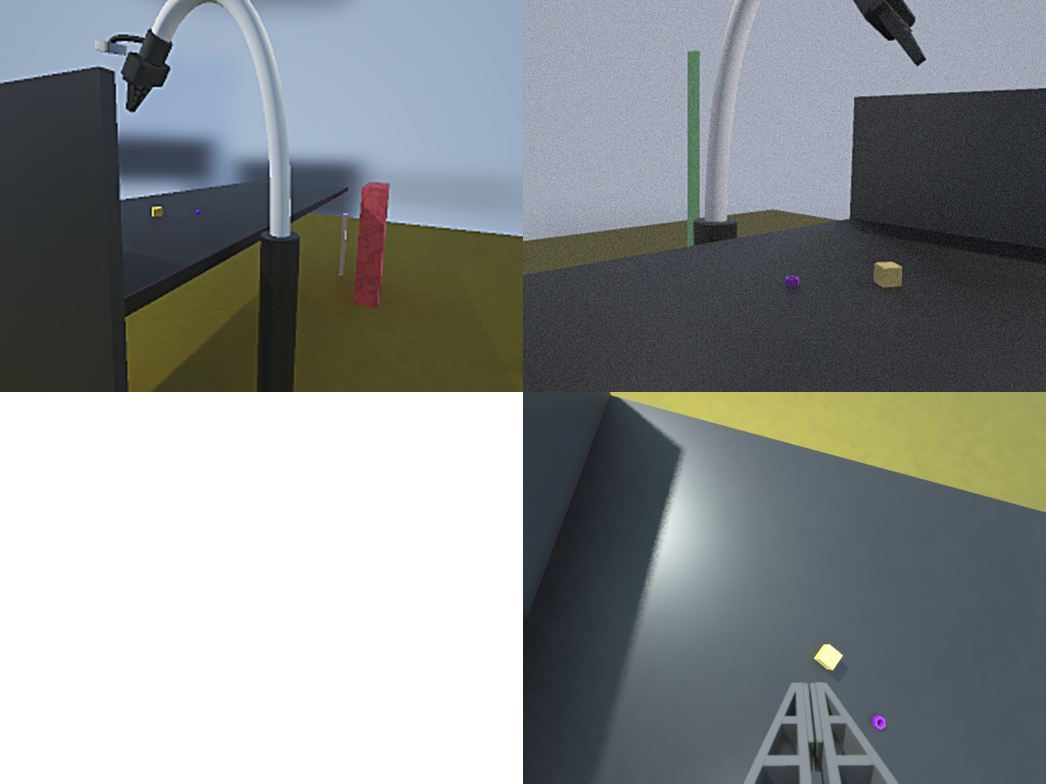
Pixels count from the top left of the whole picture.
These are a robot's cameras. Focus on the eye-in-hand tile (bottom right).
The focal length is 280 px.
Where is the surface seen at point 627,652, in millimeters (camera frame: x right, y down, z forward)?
(-213, 88, 383)

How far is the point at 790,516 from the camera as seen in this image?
1.590 feet

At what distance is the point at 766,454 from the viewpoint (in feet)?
1.656

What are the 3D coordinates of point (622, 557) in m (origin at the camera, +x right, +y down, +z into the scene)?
(-0.236, -0.045, 0.411)

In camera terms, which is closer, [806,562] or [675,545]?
[675,545]

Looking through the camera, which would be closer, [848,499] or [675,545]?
[675,545]

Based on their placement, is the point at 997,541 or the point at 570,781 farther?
the point at 997,541

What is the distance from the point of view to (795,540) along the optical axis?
1.563ft

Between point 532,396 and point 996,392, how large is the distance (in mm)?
2731

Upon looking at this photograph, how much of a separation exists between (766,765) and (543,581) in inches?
17.36

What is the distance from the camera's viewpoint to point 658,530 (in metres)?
0.431

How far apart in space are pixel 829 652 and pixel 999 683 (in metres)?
0.329

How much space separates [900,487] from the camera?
551 mm

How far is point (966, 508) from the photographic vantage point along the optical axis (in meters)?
0.574

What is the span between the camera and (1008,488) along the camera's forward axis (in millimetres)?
1802

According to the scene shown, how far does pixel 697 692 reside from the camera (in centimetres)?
38.9

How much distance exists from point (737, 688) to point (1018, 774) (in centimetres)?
48.2
